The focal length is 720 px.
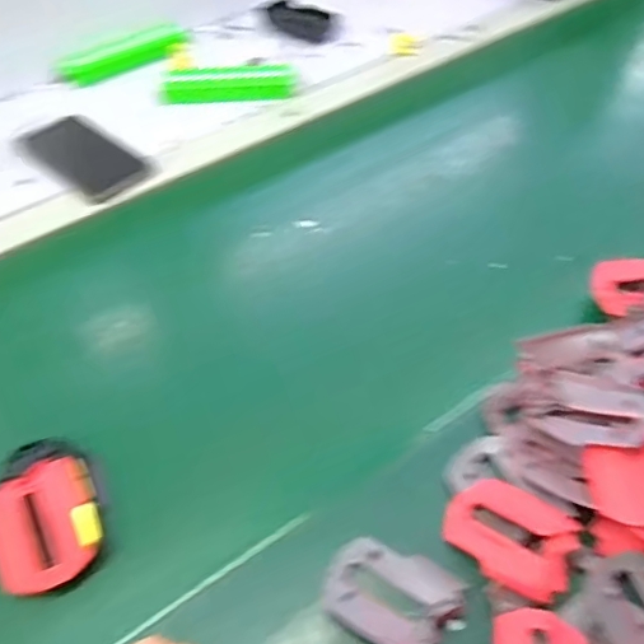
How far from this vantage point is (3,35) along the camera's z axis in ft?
3.51

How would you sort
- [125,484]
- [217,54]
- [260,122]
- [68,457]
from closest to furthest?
[68,457] → [260,122] → [217,54] → [125,484]

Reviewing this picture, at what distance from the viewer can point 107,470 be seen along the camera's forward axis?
100.7 centimetres

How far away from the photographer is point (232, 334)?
3.628ft

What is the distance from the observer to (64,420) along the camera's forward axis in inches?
38.37

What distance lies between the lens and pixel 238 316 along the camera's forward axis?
111.6 cm

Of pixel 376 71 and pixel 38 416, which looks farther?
pixel 38 416

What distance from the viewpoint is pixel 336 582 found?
18.15 inches

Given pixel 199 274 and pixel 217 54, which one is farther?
pixel 199 274

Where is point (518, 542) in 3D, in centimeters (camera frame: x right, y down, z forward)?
(12.4, 13.9, 44.8)

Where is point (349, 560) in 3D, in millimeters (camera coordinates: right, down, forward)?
(18, 154, 468)

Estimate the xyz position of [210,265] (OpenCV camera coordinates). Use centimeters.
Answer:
(-16.4, -8.4, 107.7)

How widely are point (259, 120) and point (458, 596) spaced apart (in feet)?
1.79

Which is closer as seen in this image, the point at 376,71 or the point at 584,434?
the point at 584,434

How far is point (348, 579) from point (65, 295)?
668mm

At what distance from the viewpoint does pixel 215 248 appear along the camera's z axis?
1.08 metres

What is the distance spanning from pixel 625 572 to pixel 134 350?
75.8 centimetres

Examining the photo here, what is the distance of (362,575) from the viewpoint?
46.1cm

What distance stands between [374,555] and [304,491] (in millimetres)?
645

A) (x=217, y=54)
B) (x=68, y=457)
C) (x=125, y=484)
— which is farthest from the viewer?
(x=125, y=484)

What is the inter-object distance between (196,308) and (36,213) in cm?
38.8

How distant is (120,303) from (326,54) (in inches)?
17.42

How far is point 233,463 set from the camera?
1079mm
